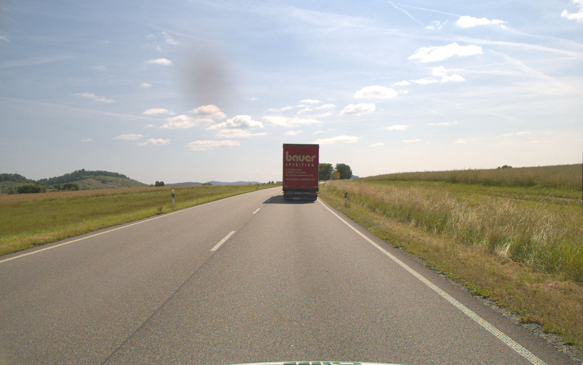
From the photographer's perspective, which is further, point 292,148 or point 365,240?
point 292,148

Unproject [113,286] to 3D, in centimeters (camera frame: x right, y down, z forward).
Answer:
(-263, 147, 706)

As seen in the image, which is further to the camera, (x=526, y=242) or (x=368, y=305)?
(x=526, y=242)

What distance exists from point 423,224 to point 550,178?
532 inches

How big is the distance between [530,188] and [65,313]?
26.2 metres

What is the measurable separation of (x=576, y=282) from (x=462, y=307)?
2.54 m

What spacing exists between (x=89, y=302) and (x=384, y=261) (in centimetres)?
541

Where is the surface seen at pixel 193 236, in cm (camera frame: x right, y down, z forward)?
(-283, 148, 1348)

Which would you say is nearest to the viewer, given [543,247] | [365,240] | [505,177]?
[543,247]

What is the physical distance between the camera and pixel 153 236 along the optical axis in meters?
13.5

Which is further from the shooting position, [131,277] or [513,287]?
[131,277]

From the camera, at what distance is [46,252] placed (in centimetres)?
1069

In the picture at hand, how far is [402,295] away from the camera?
6.84m

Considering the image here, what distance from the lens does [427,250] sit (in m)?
11.1

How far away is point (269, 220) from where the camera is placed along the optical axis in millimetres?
18822

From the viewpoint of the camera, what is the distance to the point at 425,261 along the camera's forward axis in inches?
383

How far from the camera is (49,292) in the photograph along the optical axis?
672 centimetres

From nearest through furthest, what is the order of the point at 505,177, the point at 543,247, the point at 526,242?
the point at 543,247 < the point at 526,242 < the point at 505,177

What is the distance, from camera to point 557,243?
8866mm

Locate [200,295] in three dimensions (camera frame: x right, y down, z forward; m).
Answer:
(-1.28, 1.47, 6.54)

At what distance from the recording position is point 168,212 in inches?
955

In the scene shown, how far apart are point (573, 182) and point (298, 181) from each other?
16.7 m

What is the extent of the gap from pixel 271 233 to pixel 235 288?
7.21 m
